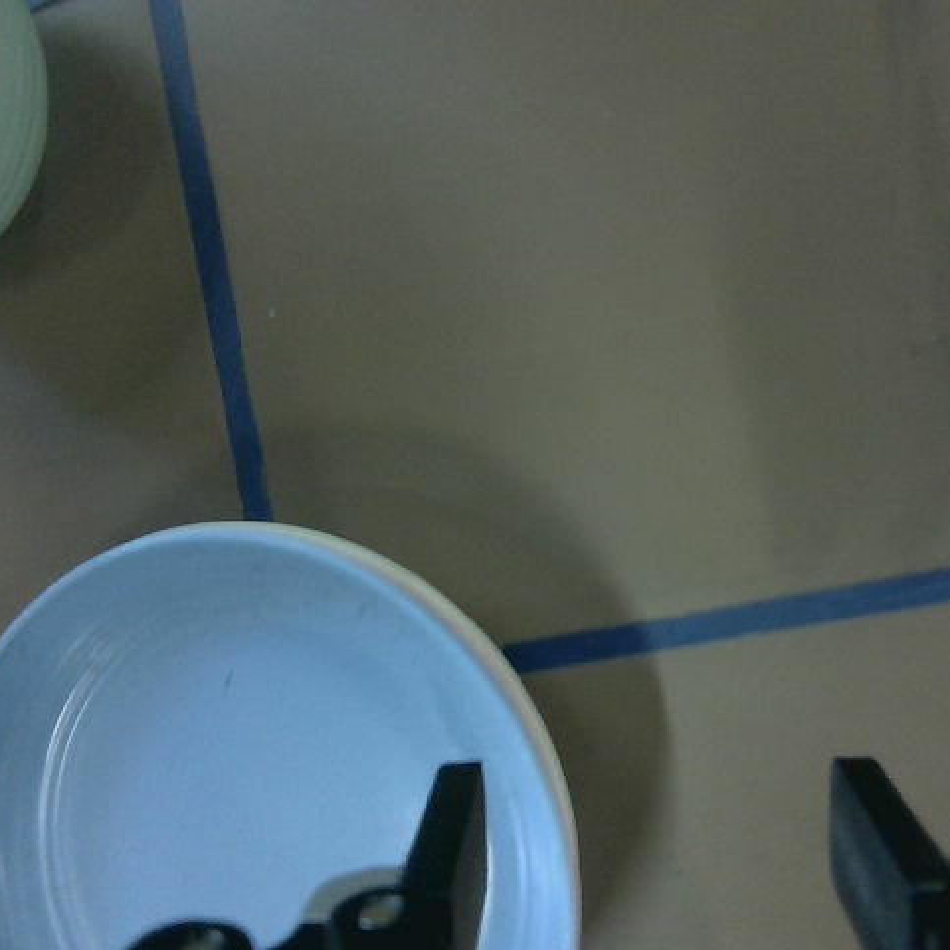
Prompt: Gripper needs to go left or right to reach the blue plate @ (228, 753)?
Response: left

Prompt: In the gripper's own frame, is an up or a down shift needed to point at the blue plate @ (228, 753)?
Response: down

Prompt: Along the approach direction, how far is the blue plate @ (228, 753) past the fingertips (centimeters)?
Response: about 14.3cm

